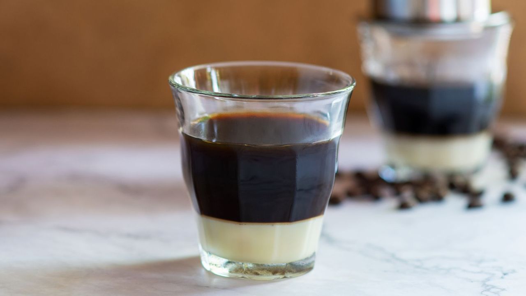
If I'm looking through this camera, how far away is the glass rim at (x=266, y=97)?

42.6 centimeters

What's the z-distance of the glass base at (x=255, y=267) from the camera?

45.4 centimeters

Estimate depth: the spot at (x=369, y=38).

61.2 centimeters

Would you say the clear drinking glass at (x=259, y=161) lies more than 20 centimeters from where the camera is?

Yes

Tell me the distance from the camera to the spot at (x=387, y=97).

60.6 centimeters

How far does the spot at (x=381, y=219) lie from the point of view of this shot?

54.3 centimeters

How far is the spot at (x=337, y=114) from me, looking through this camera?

45.0 centimeters

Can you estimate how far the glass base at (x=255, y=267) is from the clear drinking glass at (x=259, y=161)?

5.2 centimeters

